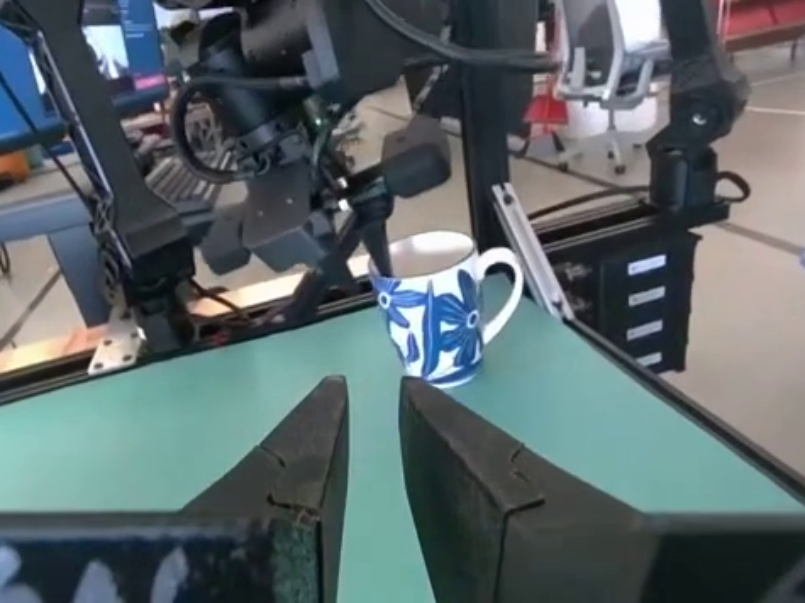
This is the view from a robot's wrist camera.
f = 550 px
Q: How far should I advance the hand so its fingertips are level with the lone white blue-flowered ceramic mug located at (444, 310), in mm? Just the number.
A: 278
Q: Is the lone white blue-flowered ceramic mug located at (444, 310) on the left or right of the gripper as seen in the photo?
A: right
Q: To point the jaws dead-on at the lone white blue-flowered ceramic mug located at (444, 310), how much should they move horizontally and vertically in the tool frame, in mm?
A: 77 to the right; 86 down
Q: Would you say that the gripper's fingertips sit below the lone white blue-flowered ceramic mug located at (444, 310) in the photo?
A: yes
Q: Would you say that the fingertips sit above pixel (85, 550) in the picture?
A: yes
